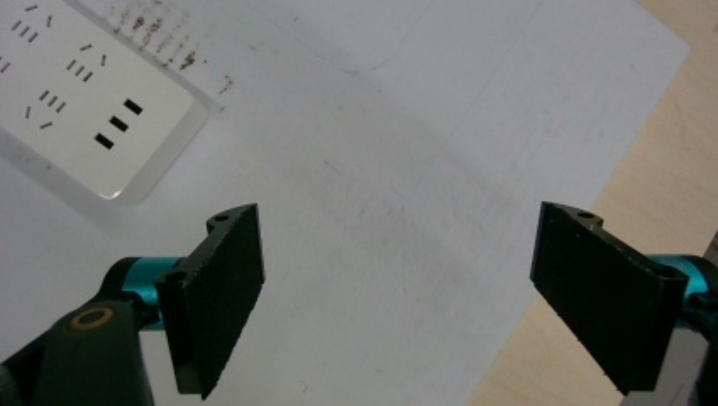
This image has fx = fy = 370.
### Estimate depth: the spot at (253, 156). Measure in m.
Around 0.267 m

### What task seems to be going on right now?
No clear task is under way; the gripper is open and empty above a white surface.

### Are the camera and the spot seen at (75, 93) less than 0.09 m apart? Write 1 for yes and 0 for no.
0

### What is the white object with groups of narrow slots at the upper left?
A power strip.

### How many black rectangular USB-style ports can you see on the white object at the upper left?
There are three of them.

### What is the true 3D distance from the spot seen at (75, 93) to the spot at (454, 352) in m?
Around 0.309 m

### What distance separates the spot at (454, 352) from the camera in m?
Around 0.269 m

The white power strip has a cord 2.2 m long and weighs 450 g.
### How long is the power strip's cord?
The power strip's cord is 2.2 m long.

